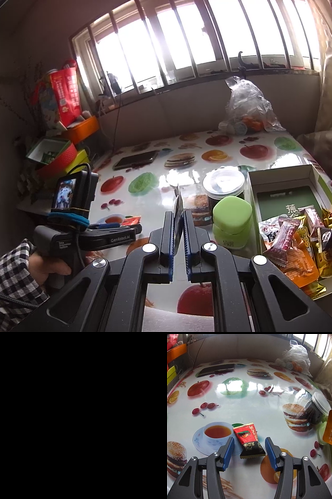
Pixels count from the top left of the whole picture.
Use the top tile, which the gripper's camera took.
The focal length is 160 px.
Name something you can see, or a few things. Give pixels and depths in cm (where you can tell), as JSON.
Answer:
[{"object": "green lidded tub", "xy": [233, 222], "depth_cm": 17.2}, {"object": "thin orange sachet", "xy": [178, 202]}, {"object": "clear lid", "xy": [225, 185]}, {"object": "open green-sided box", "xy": [284, 176], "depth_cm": 25.5}]

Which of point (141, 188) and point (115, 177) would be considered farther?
point (115, 177)

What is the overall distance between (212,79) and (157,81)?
239mm

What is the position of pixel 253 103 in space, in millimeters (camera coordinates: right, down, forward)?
(272, -202, 427)

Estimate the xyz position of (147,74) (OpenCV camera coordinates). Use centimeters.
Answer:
(-9.0, -42.1, 65.9)

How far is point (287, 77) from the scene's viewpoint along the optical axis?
0.45m

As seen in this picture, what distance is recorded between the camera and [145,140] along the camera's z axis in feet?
2.52

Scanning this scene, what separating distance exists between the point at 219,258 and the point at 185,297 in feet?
0.52

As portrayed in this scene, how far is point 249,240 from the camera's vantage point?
7.81 inches

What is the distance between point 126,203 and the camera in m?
0.38

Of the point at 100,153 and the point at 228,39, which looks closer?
the point at 228,39

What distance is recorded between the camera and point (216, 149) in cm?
48.1

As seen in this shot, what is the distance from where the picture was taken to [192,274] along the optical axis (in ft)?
0.21

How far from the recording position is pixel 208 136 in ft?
1.93

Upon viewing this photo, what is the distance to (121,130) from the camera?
77.1 centimetres

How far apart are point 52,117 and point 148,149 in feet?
1.72

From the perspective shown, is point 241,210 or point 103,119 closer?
point 241,210

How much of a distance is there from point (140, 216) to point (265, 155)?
34.4 centimetres
